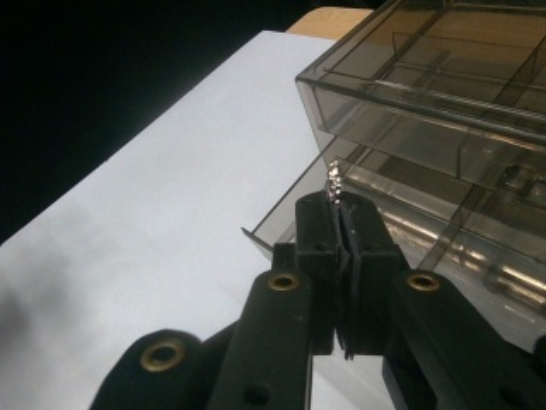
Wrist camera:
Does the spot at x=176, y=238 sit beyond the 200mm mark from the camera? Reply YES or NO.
YES
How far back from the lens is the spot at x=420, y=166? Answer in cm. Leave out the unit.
15.9
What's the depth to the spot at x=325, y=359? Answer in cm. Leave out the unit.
19.5
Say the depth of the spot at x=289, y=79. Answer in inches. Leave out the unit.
15.0
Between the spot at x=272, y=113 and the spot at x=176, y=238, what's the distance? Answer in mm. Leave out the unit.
148
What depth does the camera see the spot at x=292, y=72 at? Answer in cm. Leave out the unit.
38.7
